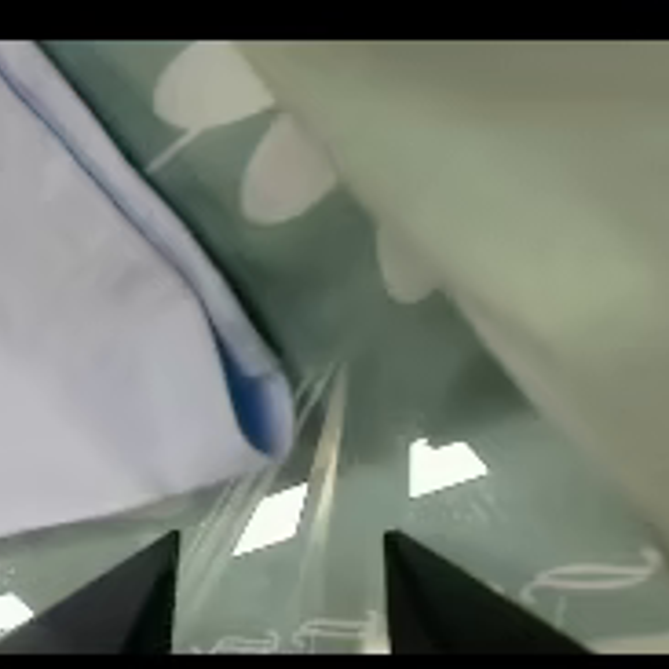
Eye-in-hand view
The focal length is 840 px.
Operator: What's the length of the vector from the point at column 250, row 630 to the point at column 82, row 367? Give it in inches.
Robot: 4.4 inches
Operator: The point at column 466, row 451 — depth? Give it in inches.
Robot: 7.4 inches
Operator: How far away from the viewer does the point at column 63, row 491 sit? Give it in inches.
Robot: 9.3 inches
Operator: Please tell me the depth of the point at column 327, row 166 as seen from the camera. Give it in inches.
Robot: 6.2 inches
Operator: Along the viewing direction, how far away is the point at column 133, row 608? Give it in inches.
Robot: 5.6 inches
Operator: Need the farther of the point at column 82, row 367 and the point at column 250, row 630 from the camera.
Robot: The point at column 250, row 630
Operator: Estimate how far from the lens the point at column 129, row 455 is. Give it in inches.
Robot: 8.5 inches
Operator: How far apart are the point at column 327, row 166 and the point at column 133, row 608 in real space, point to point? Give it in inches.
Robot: 3.4 inches
